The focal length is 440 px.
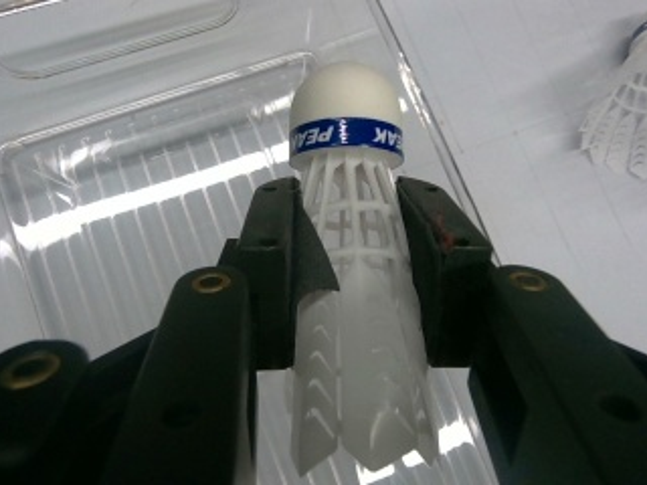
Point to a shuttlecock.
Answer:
(350, 233)

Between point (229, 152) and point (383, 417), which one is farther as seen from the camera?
point (229, 152)

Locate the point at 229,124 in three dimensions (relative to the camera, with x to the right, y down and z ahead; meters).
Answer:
(-0.043, -0.054, 0.201)

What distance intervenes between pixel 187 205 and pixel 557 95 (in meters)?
0.19

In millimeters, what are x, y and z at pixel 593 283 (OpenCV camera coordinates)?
(127, 19, 205)

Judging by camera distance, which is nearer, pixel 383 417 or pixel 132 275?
pixel 383 417

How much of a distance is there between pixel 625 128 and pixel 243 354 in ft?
0.78

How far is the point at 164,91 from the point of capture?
0.20 metres

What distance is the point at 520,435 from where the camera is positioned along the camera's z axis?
6.7 centimetres

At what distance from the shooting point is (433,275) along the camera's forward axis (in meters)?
0.09

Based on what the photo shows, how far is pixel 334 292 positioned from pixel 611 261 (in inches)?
6.96

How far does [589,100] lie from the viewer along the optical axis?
220mm

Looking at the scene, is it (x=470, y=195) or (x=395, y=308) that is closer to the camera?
(x=395, y=308)

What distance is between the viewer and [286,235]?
0.09 meters

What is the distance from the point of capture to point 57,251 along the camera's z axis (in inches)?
7.32

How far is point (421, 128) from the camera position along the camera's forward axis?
0.687 feet

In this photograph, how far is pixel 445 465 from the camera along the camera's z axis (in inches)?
7.29

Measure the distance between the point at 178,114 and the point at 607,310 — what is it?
21.8 centimetres
